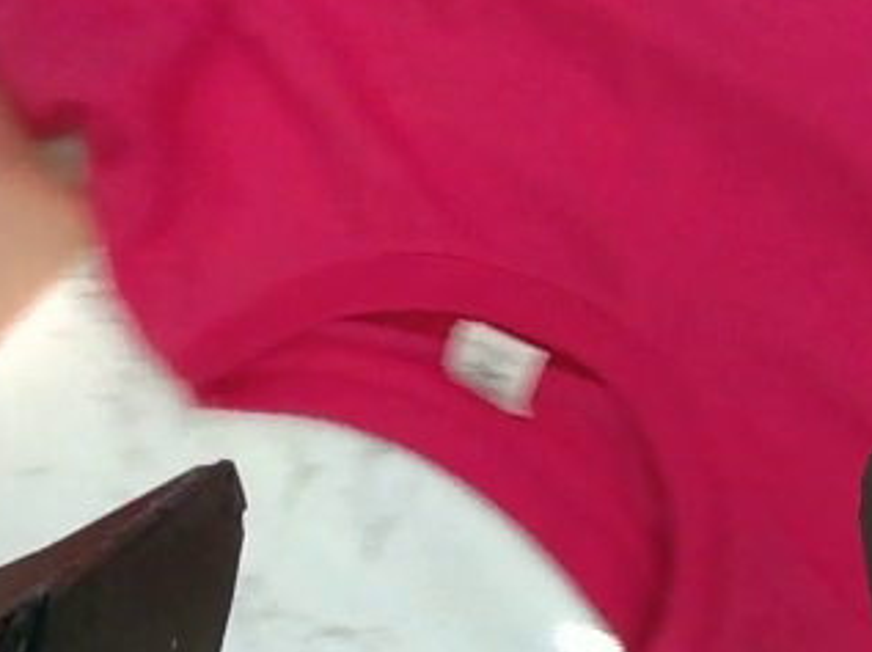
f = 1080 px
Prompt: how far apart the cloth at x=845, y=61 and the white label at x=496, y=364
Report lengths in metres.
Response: 0.151

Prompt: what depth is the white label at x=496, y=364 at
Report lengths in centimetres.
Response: 34.0

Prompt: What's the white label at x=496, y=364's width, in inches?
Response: 1.2

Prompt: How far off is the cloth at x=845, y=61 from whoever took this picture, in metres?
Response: 0.352

